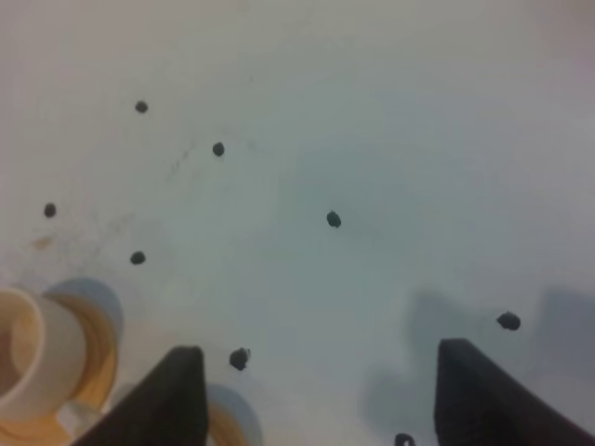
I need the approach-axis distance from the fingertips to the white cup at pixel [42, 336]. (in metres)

Roughly 0.105 metres.

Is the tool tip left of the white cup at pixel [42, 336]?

Nope.

